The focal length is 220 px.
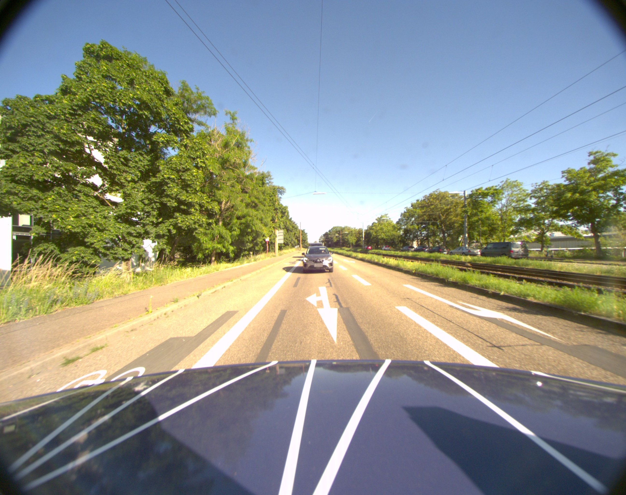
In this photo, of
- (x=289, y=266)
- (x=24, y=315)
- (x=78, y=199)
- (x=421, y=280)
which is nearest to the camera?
(x=24, y=315)

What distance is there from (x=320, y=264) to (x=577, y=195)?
2452 centimetres

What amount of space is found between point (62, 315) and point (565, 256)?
37.7m

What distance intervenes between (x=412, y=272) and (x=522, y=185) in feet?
121

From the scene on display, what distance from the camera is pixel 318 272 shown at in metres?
14.2

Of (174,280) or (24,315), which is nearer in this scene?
(24,315)

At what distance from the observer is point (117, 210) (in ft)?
37.0

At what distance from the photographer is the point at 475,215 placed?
41.7m

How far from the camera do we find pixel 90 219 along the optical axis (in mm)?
10113

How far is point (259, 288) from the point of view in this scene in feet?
30.0

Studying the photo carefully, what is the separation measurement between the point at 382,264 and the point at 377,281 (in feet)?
23.8

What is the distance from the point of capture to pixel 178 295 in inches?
304

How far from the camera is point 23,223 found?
17.2 m

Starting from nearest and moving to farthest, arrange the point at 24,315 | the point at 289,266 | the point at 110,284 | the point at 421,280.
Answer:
1. the point at 24,315
2. the point at 110,284
3. the point at 421,280
4. the point at 289,266

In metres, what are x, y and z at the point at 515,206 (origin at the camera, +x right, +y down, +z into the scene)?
(28.49, -6.18, 31.16)

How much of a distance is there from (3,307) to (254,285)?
657 cm

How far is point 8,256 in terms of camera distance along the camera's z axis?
15.4m

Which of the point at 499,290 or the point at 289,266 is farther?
the point at 289,266

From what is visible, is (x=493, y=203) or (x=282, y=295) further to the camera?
(x=493, y=203)

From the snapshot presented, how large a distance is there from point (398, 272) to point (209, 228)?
12064 millimetres

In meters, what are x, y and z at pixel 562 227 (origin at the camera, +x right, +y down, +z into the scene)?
(31.30, -2.78, 27.77)

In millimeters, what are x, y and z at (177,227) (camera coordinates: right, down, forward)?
(-6570, -1087, 10539)

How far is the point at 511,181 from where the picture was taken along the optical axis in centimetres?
3544
